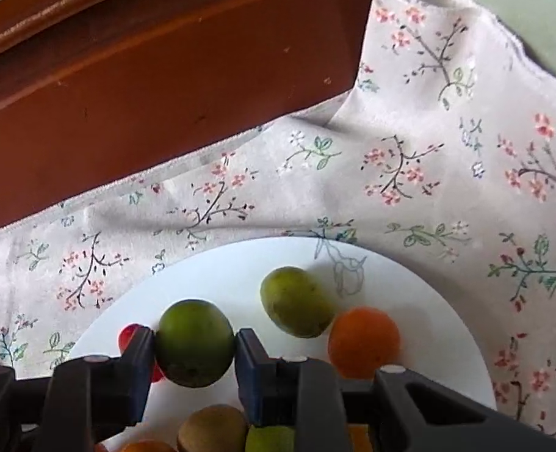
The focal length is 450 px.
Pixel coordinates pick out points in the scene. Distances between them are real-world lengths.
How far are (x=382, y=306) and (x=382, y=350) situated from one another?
0.032 m

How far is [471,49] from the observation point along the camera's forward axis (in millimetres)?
220

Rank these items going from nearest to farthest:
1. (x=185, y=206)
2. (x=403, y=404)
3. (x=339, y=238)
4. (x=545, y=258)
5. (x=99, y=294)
(x=403, y=404)
(x=545, y=258)
(x=339, y=238)
(x=99, y=294)
(x=185, y=206)

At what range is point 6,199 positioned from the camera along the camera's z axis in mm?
296

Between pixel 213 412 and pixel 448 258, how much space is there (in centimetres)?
13.2

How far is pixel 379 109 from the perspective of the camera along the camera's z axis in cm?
29.3

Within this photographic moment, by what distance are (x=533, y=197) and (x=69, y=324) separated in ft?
0.870

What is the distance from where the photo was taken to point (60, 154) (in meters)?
0.284

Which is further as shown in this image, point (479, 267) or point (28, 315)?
point (28, 315)

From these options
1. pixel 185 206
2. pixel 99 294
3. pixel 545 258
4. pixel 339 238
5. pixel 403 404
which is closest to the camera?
pixel 403 404

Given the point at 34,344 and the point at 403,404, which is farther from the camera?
the point at 34,344

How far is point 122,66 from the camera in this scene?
0.833 feet

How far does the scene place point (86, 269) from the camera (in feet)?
0.880

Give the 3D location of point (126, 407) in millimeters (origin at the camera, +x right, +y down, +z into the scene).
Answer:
(-32, 40, 89)

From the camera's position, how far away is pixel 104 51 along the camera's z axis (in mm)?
243

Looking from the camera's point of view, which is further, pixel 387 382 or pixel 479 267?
pixel 479 267

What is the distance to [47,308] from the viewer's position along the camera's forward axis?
0.851ft

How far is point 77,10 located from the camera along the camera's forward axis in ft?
0.686

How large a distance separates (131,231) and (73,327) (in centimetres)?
7.1

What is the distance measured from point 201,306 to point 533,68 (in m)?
0.161

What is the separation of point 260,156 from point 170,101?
0.226 feet

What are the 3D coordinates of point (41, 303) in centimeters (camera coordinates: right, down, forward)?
(-15.2, 5.1, 26.4)

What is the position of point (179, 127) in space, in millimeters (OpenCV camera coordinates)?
(-65, -66, 295)
